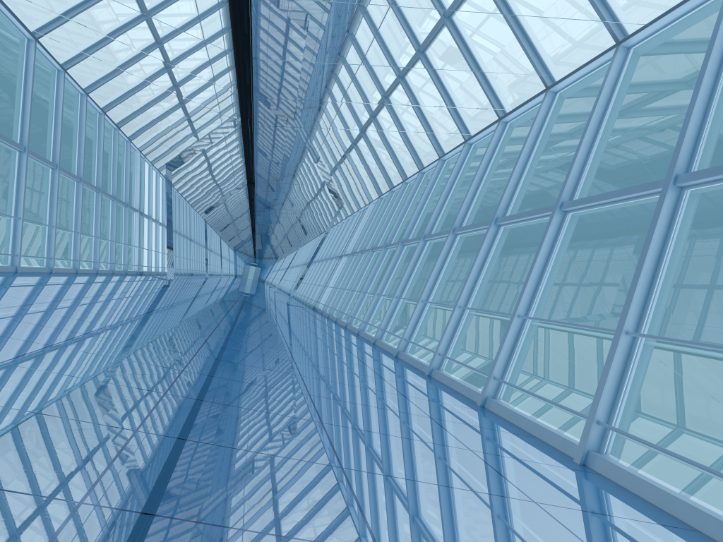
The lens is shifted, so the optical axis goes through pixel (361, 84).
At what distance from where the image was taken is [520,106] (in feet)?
34.7

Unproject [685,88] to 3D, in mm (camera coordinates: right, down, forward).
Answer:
(24613, 286, 45451)

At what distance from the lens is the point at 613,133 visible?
4096cm

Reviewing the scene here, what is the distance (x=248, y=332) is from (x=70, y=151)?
81.9ft

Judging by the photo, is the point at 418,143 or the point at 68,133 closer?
the point at 418,143

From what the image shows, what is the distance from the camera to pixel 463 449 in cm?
391

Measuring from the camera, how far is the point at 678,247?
3988 centimetres

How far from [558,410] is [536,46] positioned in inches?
1171

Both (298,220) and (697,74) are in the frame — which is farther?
(697,74)

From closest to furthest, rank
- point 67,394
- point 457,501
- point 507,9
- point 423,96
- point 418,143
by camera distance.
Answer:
point 457,501 → point 67,394 → point 507,9 → point 423,96 → point 418,143

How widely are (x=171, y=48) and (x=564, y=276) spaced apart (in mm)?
29510

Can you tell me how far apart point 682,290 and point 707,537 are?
138ft

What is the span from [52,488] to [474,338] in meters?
26.1

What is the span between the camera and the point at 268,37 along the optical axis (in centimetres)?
750

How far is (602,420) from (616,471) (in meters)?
0.45

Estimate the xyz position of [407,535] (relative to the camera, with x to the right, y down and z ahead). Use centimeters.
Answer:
(17, 169, 225)

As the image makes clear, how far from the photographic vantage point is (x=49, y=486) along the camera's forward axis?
6.63ft

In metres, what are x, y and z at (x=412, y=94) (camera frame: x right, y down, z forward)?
(0.85, 0.16, 9.88)

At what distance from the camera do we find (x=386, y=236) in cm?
2875

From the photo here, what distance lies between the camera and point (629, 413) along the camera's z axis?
34219 millimetres

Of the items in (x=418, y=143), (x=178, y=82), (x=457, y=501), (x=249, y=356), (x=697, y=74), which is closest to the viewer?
(x=457, y=501)

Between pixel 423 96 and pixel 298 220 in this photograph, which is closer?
pixel 423 96

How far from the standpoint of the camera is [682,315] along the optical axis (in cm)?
3821
